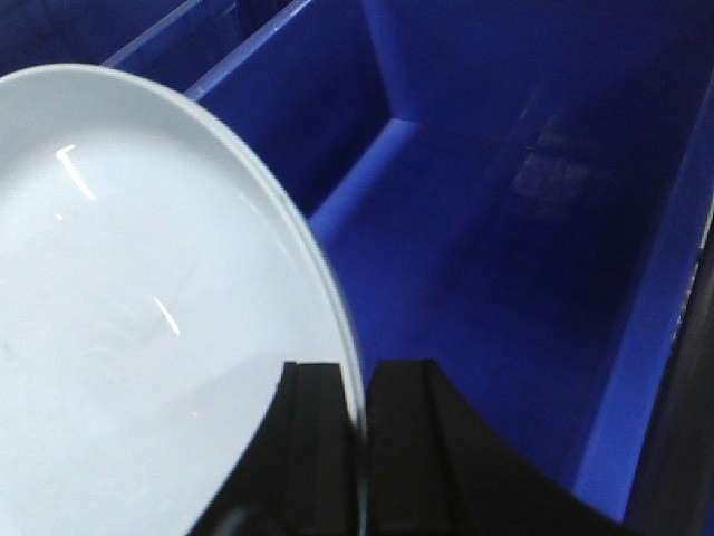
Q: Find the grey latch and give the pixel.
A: I don't see the grey latch anywhere in the frame.
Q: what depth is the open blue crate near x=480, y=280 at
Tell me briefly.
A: The depth is 46.4 centimeters.
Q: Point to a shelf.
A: I can't see the shelf here.
